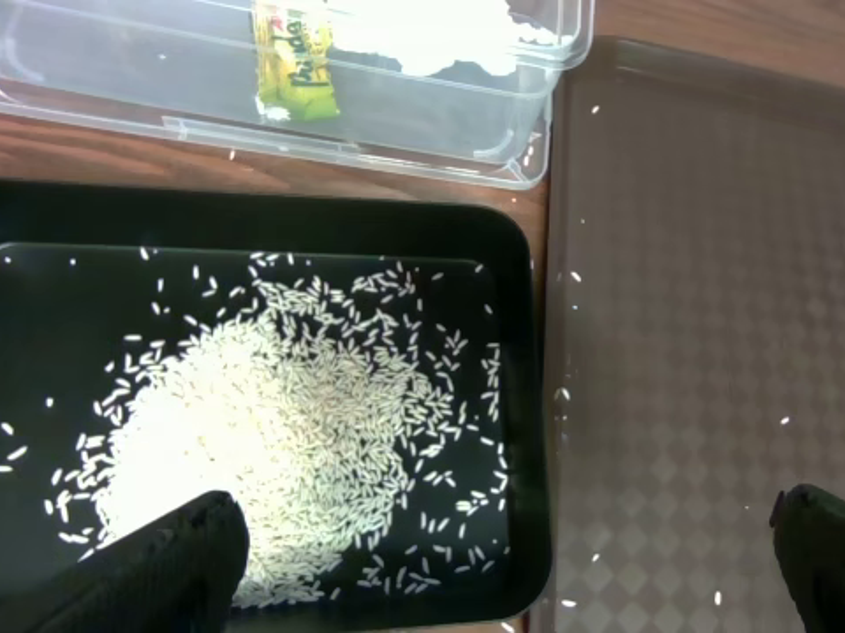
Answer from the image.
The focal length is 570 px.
how far r the fingers from the black tray located at x=27, y=349
Tell me briefly.
=> Approximately 271 mm.
